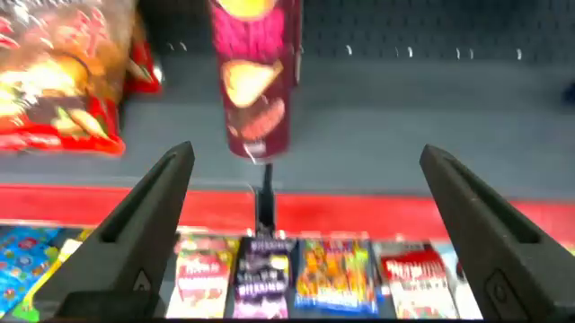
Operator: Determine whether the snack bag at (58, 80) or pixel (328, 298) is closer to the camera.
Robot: snack bag at (58, 80)
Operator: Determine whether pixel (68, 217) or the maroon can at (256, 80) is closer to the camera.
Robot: maroon can at (256, 80)
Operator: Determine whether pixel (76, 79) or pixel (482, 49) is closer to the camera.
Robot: pixel (76, 79)
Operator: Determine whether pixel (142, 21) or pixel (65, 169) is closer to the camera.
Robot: pixel (65, 169)
